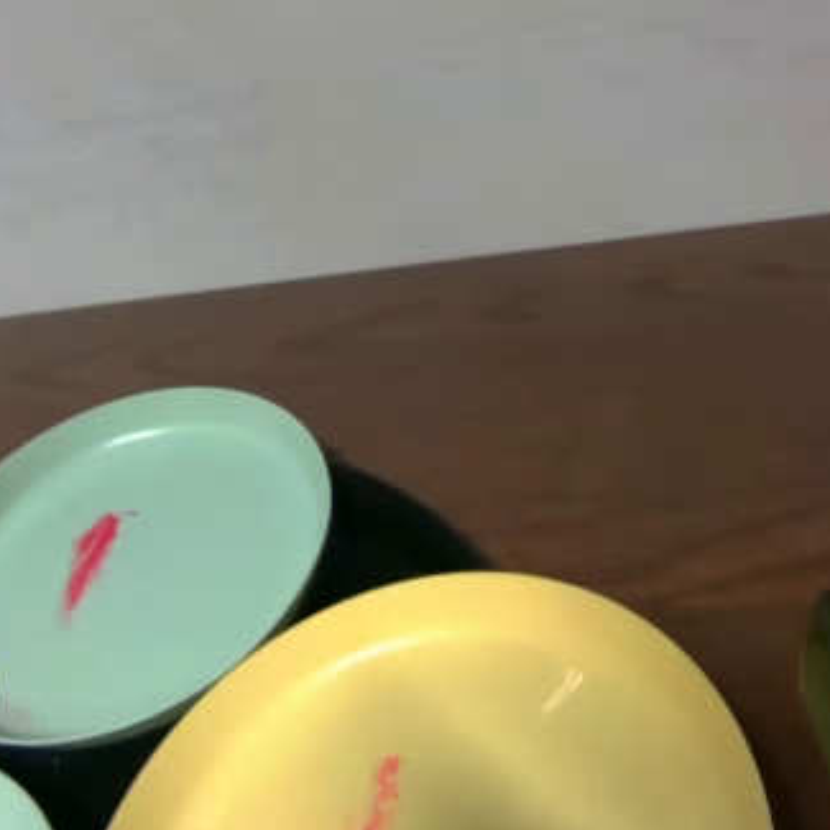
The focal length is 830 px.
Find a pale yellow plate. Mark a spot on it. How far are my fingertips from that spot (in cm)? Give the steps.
Where the fingertips would meet: at (368, 676), depth ~ 9.5 cm
Pale yellow plate: at (476, 703), depth ~ 26.4 cm
Ahead = object depth - fingertip depth = 26.4 - 9.5 = 16.9 cm
Right of the fingertips ~ 3.4 cm
Down from the fingertips ~ 7.1 cm
Total distance = sqrt(ahead**2 + right**2 + down**2) = sqrt(16.9**2 + 3.4**2 + 7.1**2) = 18.6 cm
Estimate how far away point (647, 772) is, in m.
0.233
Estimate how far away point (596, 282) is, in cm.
55.5
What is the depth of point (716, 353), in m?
0.458
